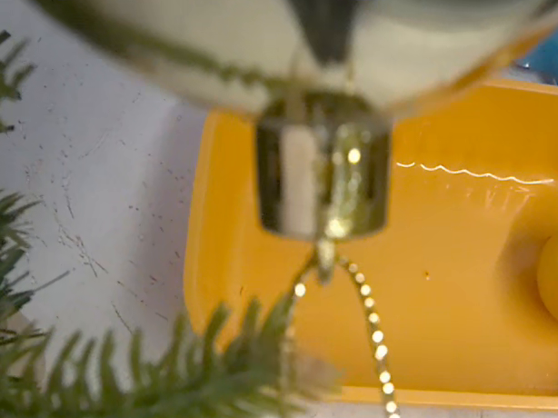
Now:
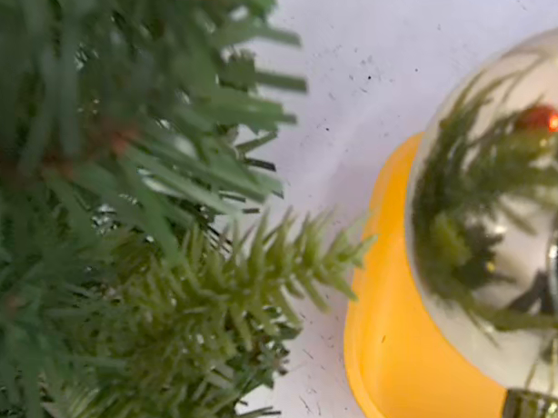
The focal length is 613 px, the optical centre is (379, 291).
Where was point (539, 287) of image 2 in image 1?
moved
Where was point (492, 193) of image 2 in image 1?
moved
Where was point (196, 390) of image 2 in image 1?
out of view
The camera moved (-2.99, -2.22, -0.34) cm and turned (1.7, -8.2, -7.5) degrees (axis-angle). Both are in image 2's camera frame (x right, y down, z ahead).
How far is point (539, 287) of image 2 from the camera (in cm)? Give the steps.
Same point in image 1: it moved, so can't triangulate
Depth ≈ 8.8 cm
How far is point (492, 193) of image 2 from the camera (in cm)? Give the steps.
Same point in image 1: it moved, so can't triangulate
Depth ≈ 9.0 cm
